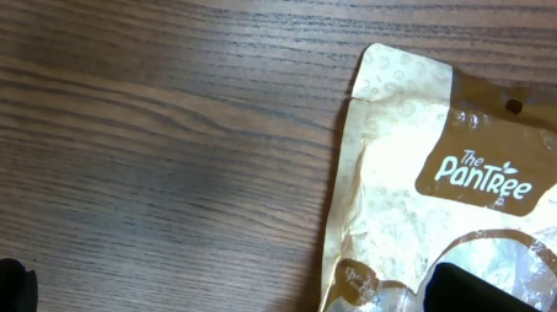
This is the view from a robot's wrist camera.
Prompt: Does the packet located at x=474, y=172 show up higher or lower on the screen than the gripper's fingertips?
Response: higher

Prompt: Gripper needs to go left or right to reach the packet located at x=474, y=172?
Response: right

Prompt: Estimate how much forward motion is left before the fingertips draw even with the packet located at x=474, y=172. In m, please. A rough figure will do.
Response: ~0.10 meters

